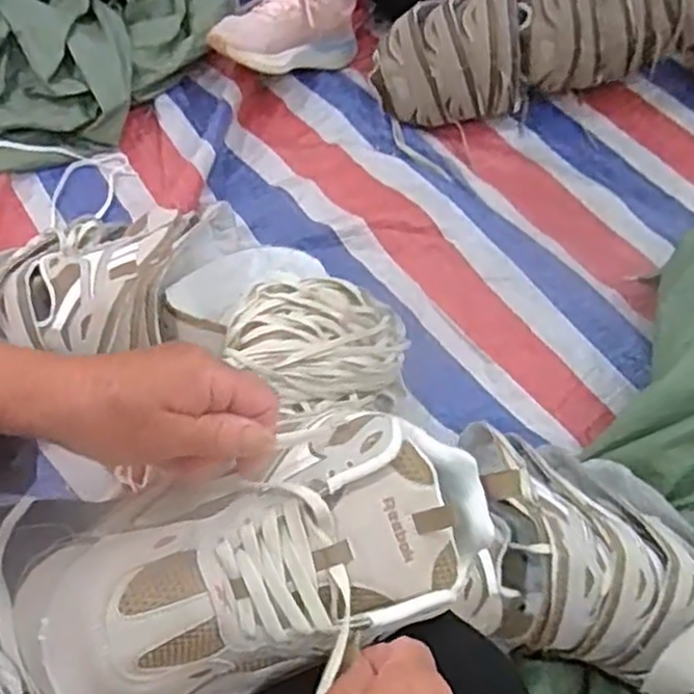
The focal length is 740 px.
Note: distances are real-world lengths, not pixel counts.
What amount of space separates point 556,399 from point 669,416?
14.7cm

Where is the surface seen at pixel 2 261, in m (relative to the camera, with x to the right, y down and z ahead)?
(-0.375, -0.093, 0.783)

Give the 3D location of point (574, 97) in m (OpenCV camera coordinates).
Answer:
(0.356, -0.394, 1.204)

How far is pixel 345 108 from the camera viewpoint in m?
1.124

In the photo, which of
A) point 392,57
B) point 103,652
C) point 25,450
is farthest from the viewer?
point 392,57

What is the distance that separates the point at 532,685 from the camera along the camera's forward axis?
749mm

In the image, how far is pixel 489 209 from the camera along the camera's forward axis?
1066 mm

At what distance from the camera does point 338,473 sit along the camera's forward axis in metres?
0.388

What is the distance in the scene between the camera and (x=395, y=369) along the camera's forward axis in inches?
32.24

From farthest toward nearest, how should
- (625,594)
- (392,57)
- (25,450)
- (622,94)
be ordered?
(622,94)
(392,57)
(625,594)
(25,450)

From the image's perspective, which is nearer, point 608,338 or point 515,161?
point 608,338

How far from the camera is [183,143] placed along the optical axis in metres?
1.041

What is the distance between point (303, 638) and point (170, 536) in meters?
0.087

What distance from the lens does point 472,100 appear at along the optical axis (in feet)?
3.568

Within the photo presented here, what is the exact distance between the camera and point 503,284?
1.015 metres

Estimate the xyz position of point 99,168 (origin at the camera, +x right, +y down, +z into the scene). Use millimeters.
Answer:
(-351, -251, 1028)

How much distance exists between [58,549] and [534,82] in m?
0.990

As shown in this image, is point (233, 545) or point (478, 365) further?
point (478, 365)

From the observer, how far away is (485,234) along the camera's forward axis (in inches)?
41.11

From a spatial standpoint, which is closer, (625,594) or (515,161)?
(625,594)

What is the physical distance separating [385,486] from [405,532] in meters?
0.026

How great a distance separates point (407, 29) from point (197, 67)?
315 millimetres

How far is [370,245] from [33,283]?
44.0 cm
